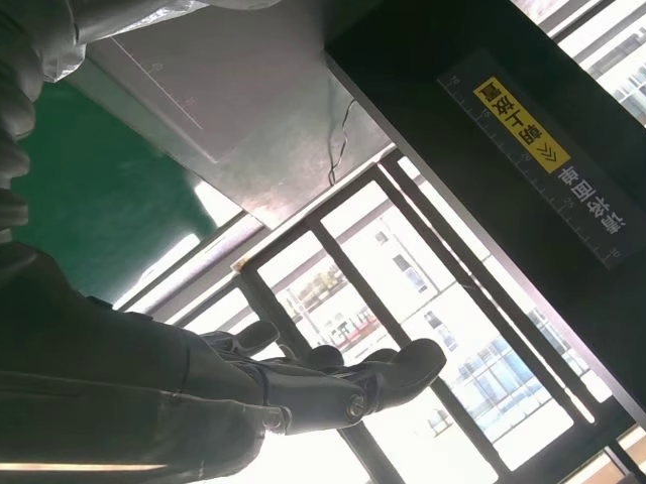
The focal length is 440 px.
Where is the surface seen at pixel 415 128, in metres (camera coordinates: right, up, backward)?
(0.078, 0.095, -0.366)

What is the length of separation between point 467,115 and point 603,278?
165mm

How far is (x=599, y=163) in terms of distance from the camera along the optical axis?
13.28 inches

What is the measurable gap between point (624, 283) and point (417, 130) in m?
0.20

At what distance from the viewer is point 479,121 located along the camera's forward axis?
0.36 metres

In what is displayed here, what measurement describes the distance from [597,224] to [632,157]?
61mm

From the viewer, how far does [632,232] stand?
1.069 feet

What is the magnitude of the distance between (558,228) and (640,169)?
78 millimetres

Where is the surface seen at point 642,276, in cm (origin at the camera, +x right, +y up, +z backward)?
(23.9, -2.6, -32.0)

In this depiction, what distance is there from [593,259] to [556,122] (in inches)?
4.44

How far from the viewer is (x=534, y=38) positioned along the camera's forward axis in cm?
36.1

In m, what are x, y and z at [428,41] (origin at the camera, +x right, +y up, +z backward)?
(0.091, 0.173, -0.376)

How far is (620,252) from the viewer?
32.5 cm

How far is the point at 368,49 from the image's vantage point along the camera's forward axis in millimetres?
386

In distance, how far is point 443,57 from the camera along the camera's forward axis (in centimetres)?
37.1

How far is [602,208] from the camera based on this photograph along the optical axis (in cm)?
33.2

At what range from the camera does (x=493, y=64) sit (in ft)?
1.19
